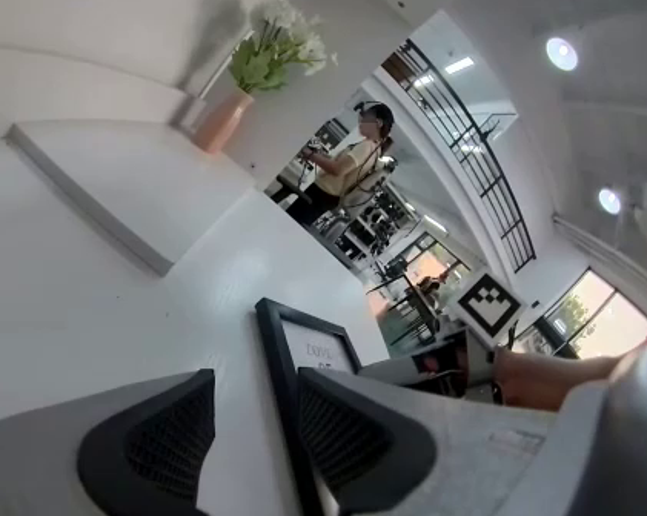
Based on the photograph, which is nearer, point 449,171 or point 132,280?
point 132,280

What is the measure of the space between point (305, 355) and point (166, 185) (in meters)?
0.229

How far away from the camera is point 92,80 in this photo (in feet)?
0.410

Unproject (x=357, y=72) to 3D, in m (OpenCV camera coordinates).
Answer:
(0.089, -0.378, 0.417)

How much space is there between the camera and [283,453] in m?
0.128

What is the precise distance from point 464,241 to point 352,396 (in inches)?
249.03

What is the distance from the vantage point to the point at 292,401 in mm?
152

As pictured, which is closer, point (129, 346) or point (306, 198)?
point (129, 346)

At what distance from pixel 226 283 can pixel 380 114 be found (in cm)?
161.1

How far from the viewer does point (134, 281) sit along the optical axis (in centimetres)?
12.0

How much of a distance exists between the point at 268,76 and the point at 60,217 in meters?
0.369

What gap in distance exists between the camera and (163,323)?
12.2 centimetres

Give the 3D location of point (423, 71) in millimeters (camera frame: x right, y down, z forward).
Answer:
(2111, -3495, 3783)

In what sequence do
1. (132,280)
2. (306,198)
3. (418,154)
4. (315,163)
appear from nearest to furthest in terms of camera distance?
1. (132,280)
2. (306,198)
3. (315,163)
4. (418,154)

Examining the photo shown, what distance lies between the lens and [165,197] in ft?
0.615

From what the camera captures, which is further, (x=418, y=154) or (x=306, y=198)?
(x=418, y=154)

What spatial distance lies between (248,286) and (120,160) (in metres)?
0.188

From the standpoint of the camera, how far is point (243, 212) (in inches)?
13.51

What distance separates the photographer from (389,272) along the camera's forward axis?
5.347 metres

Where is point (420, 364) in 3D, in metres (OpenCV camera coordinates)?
(0.102, 0.106, 0.227)

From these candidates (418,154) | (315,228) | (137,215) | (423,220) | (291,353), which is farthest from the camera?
(423,220)

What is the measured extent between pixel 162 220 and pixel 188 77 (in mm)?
345

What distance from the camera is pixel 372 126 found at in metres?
1.434
